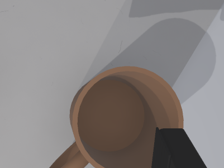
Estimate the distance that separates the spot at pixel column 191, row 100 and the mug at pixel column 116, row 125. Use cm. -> 7.0
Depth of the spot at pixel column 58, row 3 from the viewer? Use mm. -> 274
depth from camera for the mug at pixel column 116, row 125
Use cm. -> 27.3
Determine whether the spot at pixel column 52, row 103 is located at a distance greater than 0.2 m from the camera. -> yep
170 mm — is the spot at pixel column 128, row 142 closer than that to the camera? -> nope
